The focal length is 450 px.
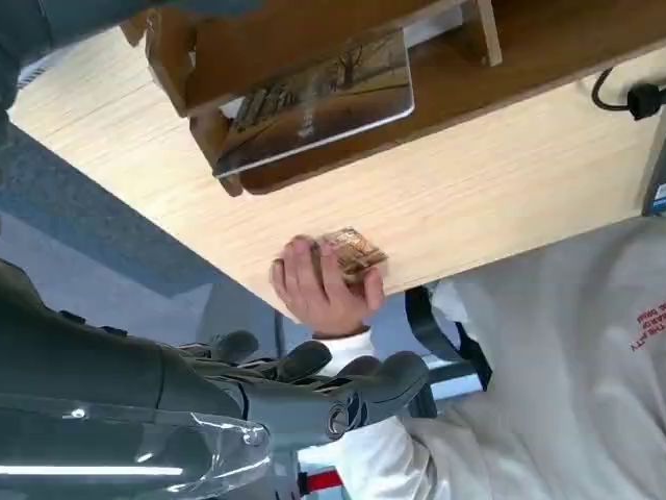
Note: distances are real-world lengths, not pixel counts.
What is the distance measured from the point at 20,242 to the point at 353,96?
186.4cm

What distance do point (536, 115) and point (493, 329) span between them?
41.3 centimetres

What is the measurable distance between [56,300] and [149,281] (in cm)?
44.3

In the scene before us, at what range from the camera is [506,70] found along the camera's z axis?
14.8 cm

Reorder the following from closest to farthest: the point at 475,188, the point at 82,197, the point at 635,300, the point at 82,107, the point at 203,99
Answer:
the point at 203,99 → the point at 82,107 → the point at 475,188 → the point at 635,300 → the point at 82,197

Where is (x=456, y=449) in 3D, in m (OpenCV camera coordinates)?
(0.151, 0.245, 0.559)

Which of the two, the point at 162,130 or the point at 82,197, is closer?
the point at 162,130

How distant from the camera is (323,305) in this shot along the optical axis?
48.6 centimetres

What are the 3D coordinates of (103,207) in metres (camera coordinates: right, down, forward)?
(-0.796, -0.146, 1.510)

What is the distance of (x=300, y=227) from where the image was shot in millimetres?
431

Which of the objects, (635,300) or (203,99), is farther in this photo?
(635,300)

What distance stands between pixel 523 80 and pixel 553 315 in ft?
1.871

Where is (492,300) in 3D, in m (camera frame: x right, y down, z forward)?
(0.247, 0.078, 0.713)

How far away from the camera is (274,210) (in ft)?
1.321

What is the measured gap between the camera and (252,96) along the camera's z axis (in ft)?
0.484

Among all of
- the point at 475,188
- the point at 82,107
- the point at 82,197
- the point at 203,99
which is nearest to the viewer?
the point at 203,99

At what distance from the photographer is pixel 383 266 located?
52.7 centimetres

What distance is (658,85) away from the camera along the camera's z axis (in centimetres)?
34.8

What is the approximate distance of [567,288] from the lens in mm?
652

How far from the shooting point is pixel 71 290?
75.50 inches

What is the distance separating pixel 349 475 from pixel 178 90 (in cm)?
47.9

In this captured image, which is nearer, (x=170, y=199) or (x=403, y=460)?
(x=170, y=199)

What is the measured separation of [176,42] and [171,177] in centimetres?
20.1
